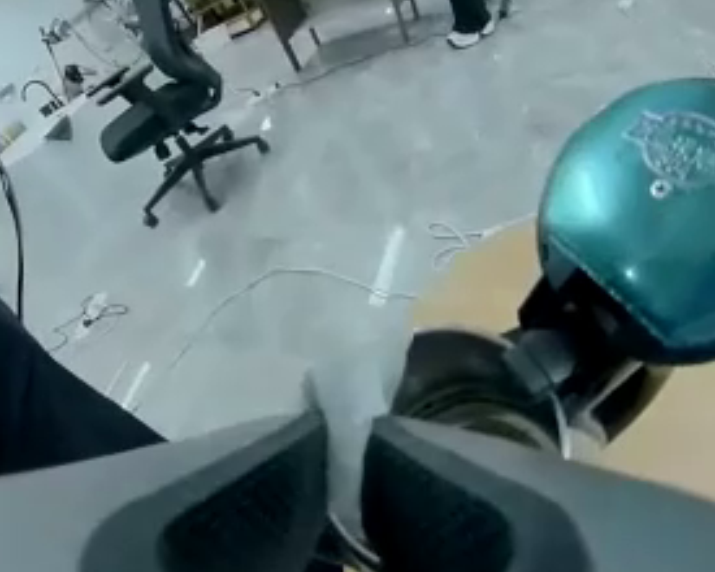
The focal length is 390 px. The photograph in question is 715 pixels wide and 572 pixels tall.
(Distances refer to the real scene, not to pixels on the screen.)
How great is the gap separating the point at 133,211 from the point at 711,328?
2.263 meters

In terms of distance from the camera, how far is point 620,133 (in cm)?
10.0

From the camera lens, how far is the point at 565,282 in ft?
0.416

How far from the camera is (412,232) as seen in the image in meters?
1.132

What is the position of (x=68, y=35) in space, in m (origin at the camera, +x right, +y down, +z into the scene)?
(-2.737, -2.265, 2.719)

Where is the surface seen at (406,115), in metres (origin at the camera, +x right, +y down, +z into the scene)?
(0.206, -0.698, 1.511)

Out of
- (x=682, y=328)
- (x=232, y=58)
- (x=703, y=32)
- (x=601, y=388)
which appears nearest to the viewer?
(x=682, y=328)

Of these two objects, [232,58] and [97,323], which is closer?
[97,323]

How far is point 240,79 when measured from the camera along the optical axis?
258.9cm

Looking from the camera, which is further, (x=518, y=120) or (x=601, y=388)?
(x=518, y=120)

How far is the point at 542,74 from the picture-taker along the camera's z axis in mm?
1349

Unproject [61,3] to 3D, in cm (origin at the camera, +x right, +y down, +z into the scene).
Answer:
(-311.7, -282.0, 284.4)

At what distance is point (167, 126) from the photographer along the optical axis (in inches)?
54.58

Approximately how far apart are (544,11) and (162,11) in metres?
1.854

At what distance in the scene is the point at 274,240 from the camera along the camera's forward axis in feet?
4.433

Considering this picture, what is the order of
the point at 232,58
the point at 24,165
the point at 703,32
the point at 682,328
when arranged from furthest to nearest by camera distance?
the point at 232,58, the point at 24,165, the point at 703,32, the point at 682,328

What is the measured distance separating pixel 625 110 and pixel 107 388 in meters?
1.521

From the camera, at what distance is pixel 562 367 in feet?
0.430

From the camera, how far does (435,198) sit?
1178mm

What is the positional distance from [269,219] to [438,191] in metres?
0.635

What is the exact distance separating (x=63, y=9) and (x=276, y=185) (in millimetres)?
3832

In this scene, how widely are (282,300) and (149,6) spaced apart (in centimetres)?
123.9

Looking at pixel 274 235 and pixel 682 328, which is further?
pixel 274 235
